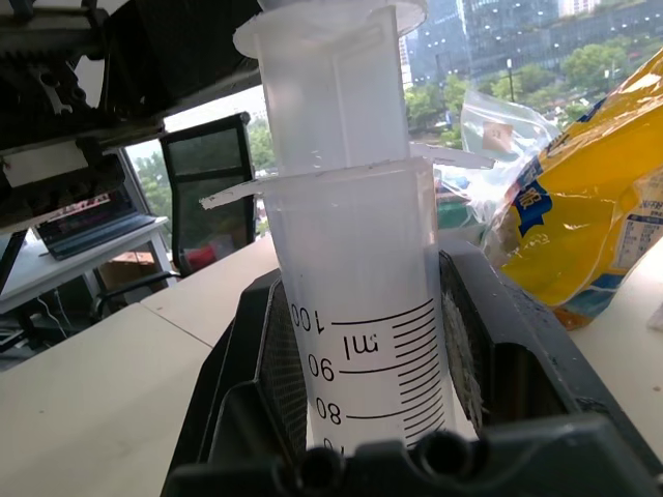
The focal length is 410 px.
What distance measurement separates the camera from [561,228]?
27.0cm

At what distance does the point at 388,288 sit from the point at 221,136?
0.95 metres

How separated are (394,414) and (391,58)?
0.228 feet

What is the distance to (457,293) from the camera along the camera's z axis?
0.257ft

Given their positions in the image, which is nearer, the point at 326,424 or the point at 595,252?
the point at 326,424

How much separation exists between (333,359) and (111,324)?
52.1 cm

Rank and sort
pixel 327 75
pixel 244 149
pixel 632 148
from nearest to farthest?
pixel 327 75 < pixel 632 148 < pixel 244 149

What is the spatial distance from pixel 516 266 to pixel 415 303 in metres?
0.25

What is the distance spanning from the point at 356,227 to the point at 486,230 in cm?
31.2

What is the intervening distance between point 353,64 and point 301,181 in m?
0.02

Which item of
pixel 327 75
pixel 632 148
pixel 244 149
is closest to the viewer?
pixel 327 75

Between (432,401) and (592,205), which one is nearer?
(432,401)

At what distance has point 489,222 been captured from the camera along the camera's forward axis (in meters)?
0.36

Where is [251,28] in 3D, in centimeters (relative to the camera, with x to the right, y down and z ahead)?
(-1.3, -4.0, 7.4)

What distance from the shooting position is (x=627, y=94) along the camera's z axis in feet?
0.83

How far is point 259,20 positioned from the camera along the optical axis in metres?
0.07

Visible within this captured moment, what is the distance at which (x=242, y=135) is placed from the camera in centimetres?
92.8

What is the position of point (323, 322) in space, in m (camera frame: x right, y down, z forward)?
(0.000, 0.015, 0.081)

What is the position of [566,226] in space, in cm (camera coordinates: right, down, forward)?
(15.8, -1.4, 26.8)

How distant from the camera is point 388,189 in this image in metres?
0.07

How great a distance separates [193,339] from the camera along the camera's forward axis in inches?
17.40

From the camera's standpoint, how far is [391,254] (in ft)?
0.25
